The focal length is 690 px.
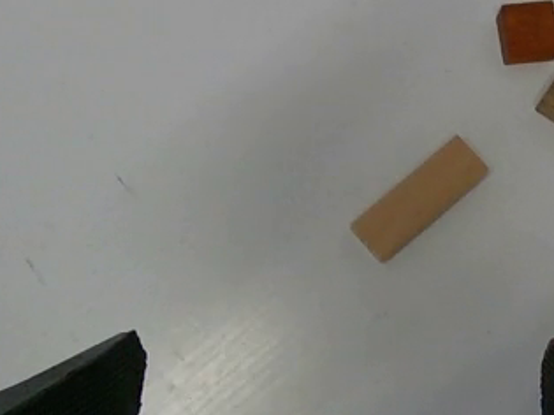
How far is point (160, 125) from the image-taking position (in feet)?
1.285

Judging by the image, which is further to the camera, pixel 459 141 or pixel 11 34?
pixel 11 34

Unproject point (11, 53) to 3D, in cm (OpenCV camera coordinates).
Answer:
(-14.6, -8.5, 41.1)

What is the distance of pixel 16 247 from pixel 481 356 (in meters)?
0.251

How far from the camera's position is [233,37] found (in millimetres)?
400

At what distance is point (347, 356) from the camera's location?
0.350 meters

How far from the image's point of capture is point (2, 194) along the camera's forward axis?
0.391 m

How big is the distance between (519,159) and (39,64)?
271mm

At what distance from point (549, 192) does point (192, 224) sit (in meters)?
0.193

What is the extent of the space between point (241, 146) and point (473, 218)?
0.132 m

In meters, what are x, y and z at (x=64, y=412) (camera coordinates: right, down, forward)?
(-0.034, 0.033, 0.113)

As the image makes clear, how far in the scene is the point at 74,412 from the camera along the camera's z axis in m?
0.117

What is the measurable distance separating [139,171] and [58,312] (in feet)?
0.280

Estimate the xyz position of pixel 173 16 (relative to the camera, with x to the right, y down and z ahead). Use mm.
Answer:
(-57, -107, 407)

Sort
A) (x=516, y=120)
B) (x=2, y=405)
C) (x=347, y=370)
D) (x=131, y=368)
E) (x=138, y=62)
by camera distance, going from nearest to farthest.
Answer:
(x=2, y=405) < (x=131, y=368) < (x=347, y=370) < (x=516, y=120) < (x=138, y=62)

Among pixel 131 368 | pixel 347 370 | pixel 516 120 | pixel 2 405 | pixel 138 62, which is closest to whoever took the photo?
pixel 2 405

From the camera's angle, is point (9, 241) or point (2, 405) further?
point (9, 241)

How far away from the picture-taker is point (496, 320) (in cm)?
34.6

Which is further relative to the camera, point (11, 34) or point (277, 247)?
point (11, 34)

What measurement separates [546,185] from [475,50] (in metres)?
0.087

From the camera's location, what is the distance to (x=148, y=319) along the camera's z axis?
0.366m

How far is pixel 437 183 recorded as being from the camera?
35.6cm

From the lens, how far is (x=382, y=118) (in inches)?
14.96
